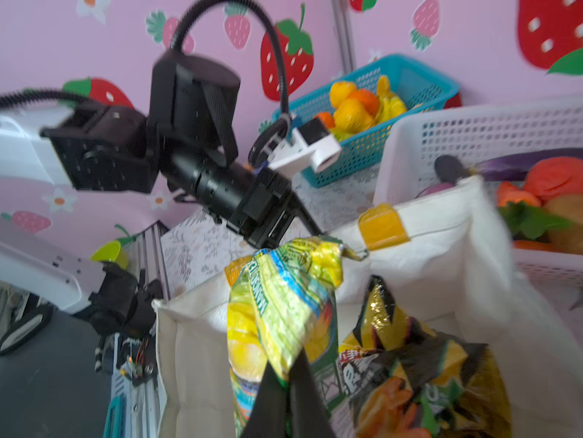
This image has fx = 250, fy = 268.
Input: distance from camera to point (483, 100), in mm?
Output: 501 millimetres
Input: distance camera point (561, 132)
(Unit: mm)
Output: 358 millimetres
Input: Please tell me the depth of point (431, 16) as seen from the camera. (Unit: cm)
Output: 49.7 centimetres
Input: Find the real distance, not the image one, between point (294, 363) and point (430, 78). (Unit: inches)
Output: 23.7 inches
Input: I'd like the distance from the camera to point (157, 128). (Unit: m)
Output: 0.212 metres
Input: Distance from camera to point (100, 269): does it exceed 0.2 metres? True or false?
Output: true
